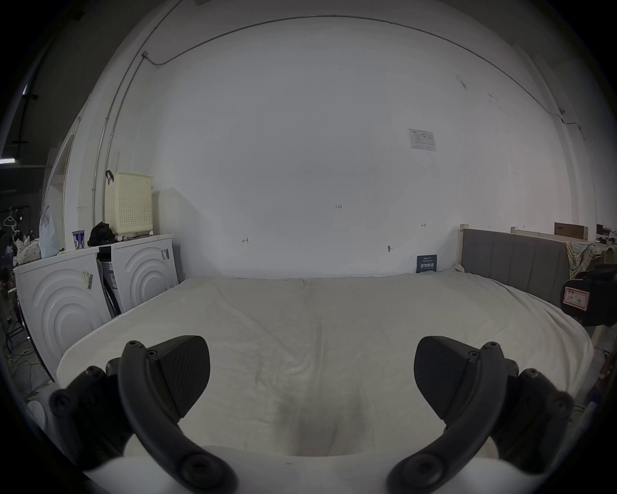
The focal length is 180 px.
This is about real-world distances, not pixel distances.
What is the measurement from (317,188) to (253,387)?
3.585 ft

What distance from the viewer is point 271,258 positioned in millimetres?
1232

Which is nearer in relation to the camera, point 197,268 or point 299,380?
point 299,380

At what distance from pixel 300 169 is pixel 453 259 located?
1321mm

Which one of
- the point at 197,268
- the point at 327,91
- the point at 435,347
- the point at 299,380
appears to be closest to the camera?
the point at 435,347

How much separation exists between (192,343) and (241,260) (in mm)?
1261

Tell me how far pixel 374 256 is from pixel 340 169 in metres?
0.616

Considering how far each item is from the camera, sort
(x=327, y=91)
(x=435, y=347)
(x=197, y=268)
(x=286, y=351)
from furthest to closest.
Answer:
(x=197, y=268)
(x=327, y=91)
(x=286, y=351)
(x=435, y=347)

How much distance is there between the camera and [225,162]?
115.5cm

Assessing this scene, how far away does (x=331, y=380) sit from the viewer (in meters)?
0.358

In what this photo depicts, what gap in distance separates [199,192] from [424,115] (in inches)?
72.73

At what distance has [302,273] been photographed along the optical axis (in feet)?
4.028

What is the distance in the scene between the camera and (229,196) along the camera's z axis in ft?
3.913

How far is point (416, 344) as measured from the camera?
442mm

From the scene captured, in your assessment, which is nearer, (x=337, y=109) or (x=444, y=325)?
(x=444, y=325)

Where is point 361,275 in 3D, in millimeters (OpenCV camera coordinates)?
(356, 189, 1200)

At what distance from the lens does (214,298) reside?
2.711 ft

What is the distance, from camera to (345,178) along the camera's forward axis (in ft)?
3.674

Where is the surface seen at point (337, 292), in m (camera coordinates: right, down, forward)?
(0.147, 0.228, 0.900)

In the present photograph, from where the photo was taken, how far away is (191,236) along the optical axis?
4.145 feet

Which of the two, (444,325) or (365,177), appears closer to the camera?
(444,325)

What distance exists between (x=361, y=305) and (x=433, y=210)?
3.000ft

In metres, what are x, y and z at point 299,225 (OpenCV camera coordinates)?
(-0.060, -0.144, 1.187)
